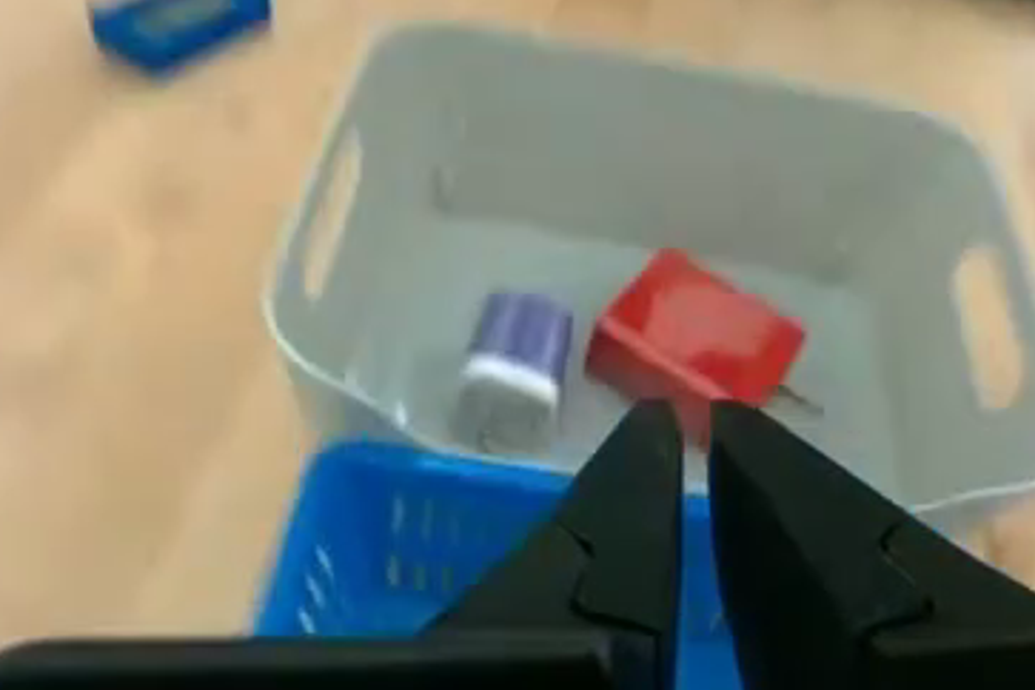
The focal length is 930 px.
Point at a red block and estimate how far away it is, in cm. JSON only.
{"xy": [694, 340], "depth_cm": 28.4}
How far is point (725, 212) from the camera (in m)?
0.329
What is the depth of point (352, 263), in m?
0.272
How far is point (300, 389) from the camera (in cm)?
21.0
